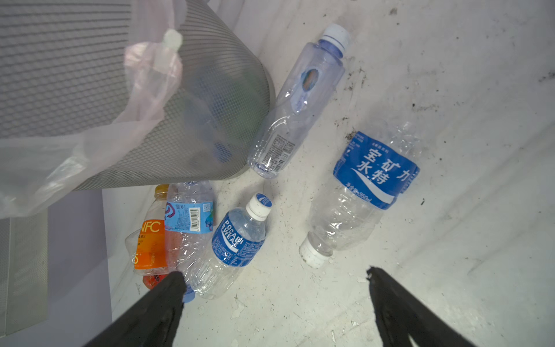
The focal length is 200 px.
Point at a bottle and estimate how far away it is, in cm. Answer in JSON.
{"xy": [318, 70], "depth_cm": 21.9}
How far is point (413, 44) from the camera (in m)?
0.21
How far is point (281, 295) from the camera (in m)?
0.27
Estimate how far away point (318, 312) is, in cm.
24.4
